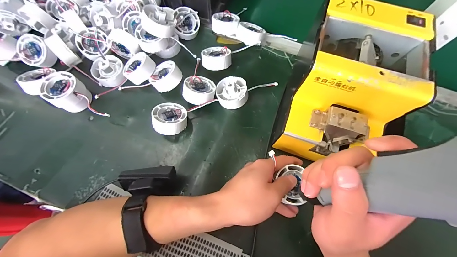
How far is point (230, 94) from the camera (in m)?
0.32
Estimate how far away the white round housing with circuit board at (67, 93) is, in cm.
32.2
